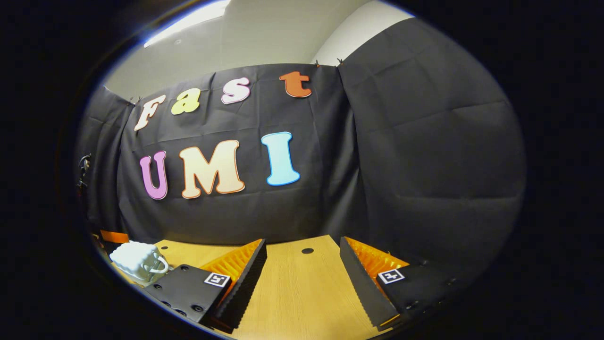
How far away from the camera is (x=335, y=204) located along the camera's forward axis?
3.124 ft

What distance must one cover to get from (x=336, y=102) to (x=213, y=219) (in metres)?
1.226

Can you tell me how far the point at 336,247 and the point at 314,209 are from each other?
0.293 m

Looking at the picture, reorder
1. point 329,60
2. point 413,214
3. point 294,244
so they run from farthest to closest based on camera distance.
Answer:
point 329,60
point 294,244
point 413,214

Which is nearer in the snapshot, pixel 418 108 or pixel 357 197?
pixel 418 108

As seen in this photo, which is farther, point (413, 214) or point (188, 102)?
point (188, 102)

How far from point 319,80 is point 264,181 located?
3.342 ft

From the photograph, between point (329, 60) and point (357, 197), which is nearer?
point (357, 197)

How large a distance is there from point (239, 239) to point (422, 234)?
0.980 meters

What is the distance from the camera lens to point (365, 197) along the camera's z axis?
0.974 m

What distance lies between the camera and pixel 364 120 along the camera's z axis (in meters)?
0.919

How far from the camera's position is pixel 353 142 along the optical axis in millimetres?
1011

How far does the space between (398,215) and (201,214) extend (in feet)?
3.620

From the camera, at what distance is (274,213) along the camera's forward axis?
2.662 feet

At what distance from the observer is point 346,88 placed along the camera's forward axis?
105.3 cm

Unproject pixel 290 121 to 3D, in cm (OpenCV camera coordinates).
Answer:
(-7.4, -38.6, 92.8)

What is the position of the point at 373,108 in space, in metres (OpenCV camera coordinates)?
(0.459, -0.476, 0.815)

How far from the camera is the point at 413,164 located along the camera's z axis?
1.958 ft

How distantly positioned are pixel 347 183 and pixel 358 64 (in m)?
1.063

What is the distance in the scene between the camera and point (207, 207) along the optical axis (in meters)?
0.719

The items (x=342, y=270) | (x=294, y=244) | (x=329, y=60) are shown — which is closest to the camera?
(x=342, y=270)

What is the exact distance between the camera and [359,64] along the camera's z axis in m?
0.822

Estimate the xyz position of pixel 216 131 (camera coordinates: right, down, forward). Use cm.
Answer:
(-52.6, -30.1, 79.4)
